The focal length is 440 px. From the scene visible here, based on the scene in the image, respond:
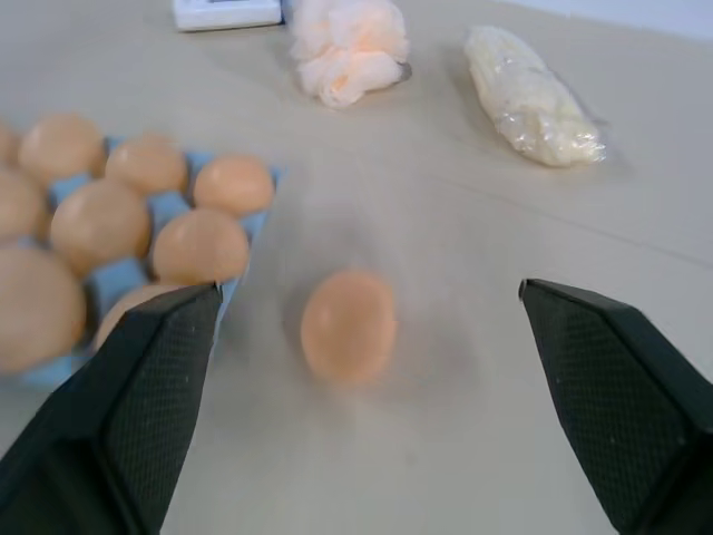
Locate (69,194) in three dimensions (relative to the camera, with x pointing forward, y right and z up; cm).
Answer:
(20.8, -13.4, 3.5)

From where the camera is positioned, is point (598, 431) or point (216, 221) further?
point (216, 221)

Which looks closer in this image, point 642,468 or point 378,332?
point 642,468

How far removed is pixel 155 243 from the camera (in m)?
0.203

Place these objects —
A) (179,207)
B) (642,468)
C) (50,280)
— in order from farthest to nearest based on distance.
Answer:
(179,207), (50,280), (642,468)

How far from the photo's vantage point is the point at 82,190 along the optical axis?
0.205 m

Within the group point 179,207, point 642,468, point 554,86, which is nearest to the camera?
point 642,468

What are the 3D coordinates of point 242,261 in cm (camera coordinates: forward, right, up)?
(20.1, -4.9, 0.3)

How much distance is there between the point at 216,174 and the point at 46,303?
0.338 ft

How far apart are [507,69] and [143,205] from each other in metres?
0.306

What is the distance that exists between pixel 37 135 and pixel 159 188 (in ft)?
0.265

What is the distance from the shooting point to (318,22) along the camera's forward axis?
333 mm

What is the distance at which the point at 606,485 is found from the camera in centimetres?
7.0

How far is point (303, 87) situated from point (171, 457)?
1.153 ft

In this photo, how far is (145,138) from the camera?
24.1 centimetres

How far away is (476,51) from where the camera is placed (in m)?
0.380

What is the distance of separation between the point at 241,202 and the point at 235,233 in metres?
0.030

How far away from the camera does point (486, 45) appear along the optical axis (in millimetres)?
381

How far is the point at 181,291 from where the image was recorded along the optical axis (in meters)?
0.097

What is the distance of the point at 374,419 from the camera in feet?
0.606

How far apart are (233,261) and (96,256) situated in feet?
0.198

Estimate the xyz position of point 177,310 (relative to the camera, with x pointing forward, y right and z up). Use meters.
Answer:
(0.077, -0.030, -0.008)

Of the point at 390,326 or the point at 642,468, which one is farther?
the point at 390,326
